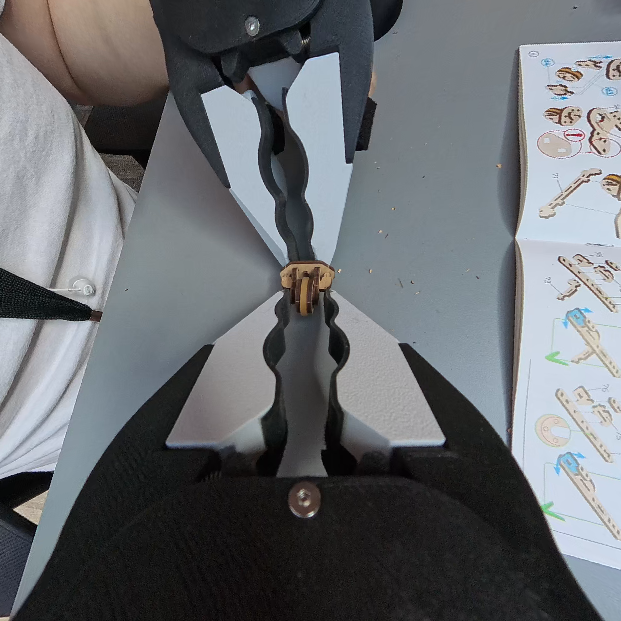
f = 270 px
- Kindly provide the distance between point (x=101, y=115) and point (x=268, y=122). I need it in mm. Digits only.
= 429
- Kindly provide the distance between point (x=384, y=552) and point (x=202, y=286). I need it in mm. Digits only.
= 175
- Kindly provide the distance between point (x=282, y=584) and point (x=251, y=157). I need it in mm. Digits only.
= 152
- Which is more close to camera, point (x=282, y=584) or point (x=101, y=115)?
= point (x=282, y=584)
